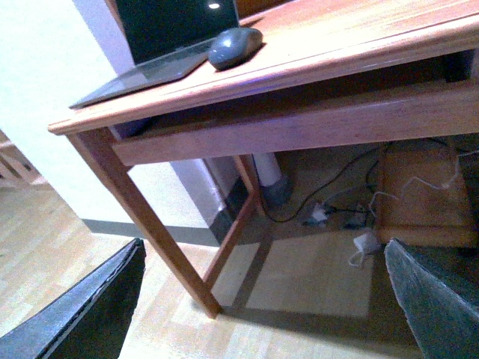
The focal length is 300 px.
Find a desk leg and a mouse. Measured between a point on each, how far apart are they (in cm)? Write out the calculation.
Desk leg: at (92, 143), depth ~ 55.8 cm
Mouse: at (236, 44), depth ~ 35.7 cm
Offset in the image plane ~ 28.9 cm
Depth offset = 55.8 - 35.7 = 20.1 cm
Total distance = sqrt(offset in the image plane**2 + depth offset**2) = sqrt(28.9**2 + 20.1**2) = 35.2 cm
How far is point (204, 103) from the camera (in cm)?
36.8
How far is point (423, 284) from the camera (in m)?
0.083
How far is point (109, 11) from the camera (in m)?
0.735
